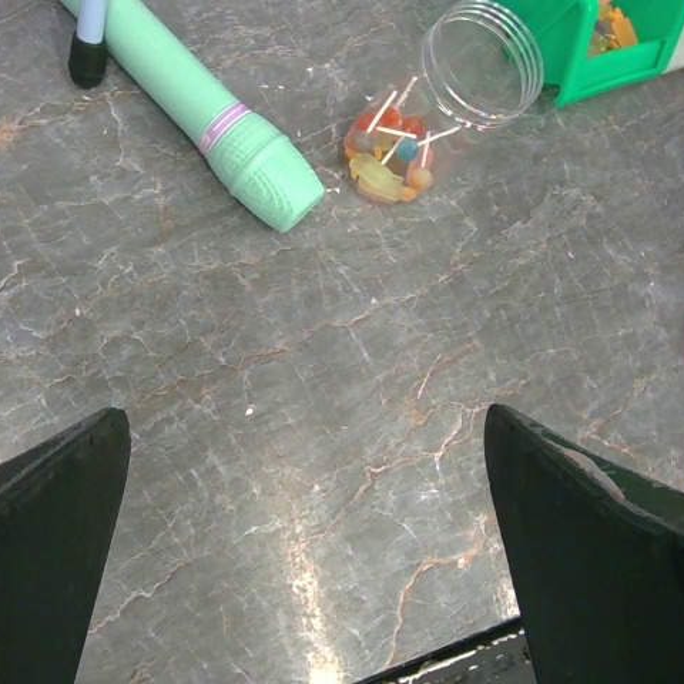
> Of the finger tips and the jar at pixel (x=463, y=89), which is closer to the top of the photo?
the jar at pixel (x=463, y=89)
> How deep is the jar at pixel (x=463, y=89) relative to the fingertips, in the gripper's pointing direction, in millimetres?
approx. 203 millimetres
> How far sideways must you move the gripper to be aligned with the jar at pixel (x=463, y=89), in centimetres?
right 7.7 centimetres
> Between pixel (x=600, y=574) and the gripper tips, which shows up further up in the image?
the gripper tips
